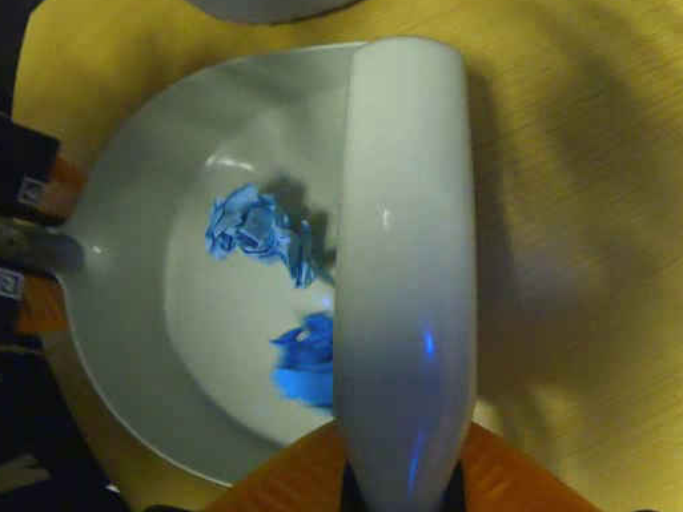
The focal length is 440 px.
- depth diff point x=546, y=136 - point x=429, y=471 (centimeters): 6.7
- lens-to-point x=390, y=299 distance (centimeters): 9.7
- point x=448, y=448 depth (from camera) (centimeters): 9.2
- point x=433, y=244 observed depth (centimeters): 10.0
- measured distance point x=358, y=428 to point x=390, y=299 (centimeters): 3.7
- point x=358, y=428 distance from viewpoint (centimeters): 9.5
